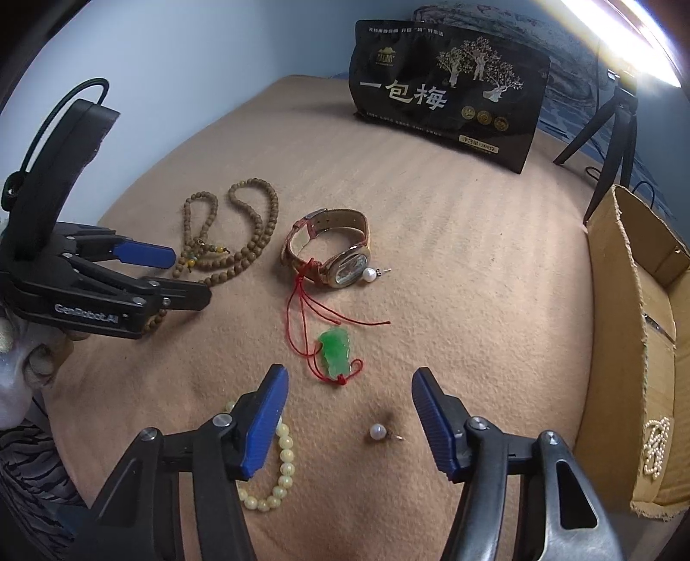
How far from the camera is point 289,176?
0.24 m

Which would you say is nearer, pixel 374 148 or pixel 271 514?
pixel 271 514

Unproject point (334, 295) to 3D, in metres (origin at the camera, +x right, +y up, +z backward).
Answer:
(-0.008, 0.003, -0.167)

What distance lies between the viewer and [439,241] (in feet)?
0.60

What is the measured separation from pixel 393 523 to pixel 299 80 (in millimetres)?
678

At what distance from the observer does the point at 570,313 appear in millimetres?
143

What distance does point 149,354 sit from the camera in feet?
0.52

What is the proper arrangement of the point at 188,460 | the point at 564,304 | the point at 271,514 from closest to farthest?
the point at 188,460
the point at 271,514
the point at 564,304

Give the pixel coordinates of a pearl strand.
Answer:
[656,445]

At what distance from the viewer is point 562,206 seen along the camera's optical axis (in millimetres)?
200

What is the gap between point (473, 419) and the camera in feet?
0.25

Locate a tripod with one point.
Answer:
(618, 131)

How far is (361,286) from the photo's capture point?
0.555 ft

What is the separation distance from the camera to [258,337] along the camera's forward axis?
0.16m

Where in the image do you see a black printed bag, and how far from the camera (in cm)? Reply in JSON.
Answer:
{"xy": [449, 91], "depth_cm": 21.0}

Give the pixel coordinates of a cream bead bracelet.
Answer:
(285, 471)

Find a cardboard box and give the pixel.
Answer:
(638,345)

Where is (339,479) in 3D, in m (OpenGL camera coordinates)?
(-0.004, -0.092, -0.114)

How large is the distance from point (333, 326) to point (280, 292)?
0.04m

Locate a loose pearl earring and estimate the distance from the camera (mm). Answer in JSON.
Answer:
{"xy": [380, 432], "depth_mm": 121}

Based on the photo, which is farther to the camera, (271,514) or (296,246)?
(296,246)

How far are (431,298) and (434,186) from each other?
11.8 cm

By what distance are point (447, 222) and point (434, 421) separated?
157mm
